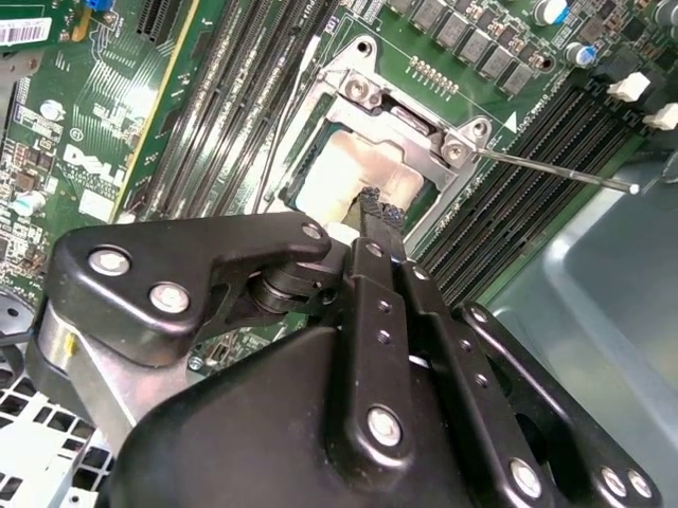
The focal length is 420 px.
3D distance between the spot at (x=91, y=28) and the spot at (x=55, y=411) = 0.210 m
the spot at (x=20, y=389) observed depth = 0.241 m
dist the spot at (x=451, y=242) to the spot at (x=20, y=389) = 0.255 m
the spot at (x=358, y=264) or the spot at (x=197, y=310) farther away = the spot at (x=358, y=264)
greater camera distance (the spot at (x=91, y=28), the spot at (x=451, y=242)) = the spot at (x=451, y=242)
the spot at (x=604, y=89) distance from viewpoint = 0.151 m
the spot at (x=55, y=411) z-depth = 0.242 m
